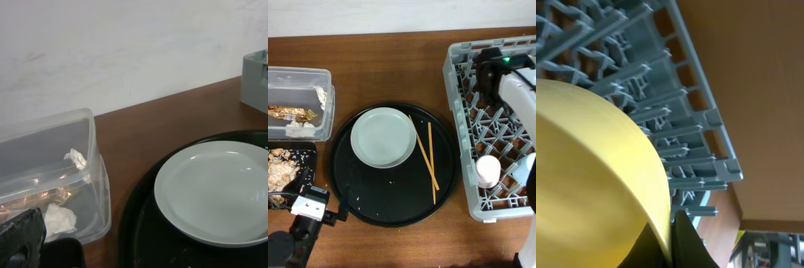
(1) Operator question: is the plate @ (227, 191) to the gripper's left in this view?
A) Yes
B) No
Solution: B)
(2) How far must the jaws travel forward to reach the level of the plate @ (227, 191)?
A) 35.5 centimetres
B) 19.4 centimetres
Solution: B)
